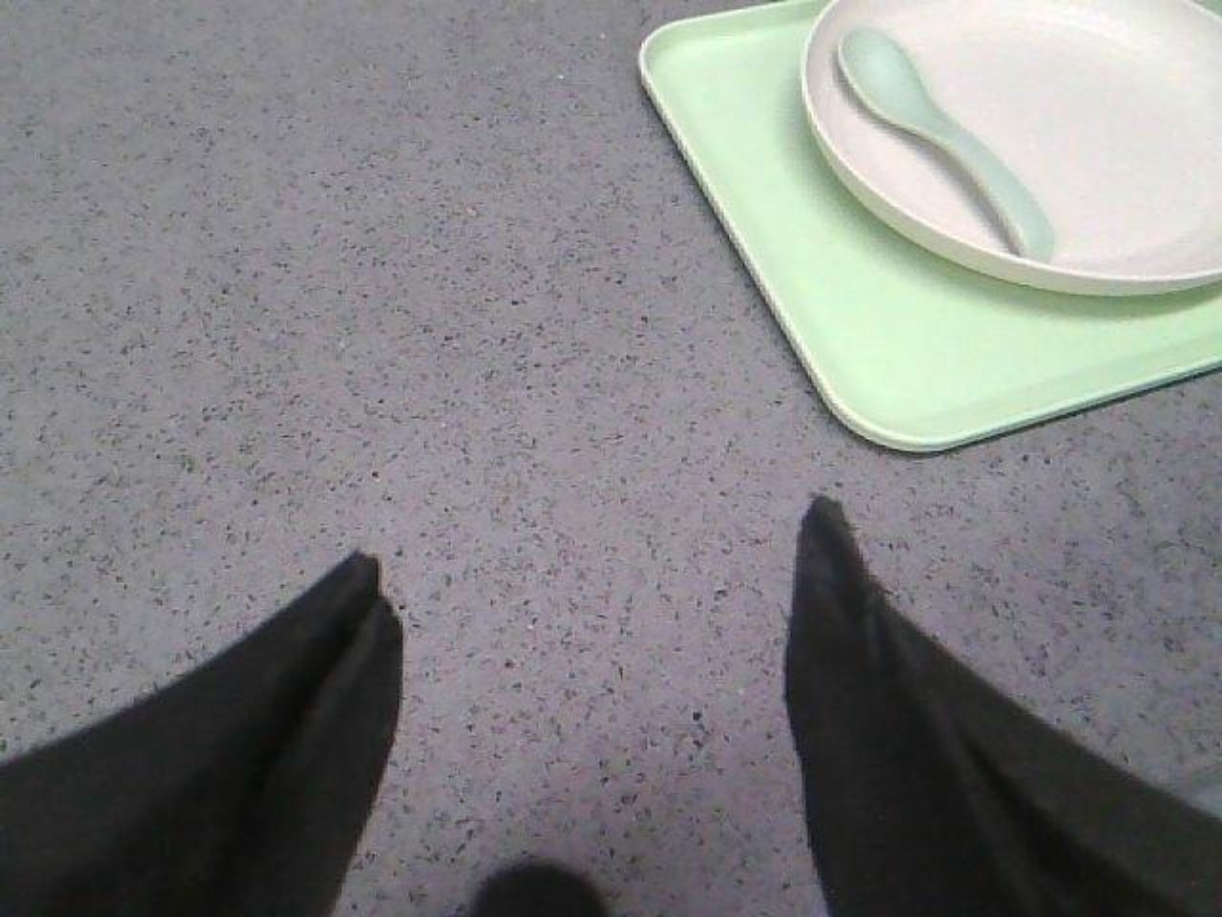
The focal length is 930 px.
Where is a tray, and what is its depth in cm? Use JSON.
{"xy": [898, 344], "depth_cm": 36.7}
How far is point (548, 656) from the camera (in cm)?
29.3
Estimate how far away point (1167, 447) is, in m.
0.34
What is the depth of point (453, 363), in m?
0.36
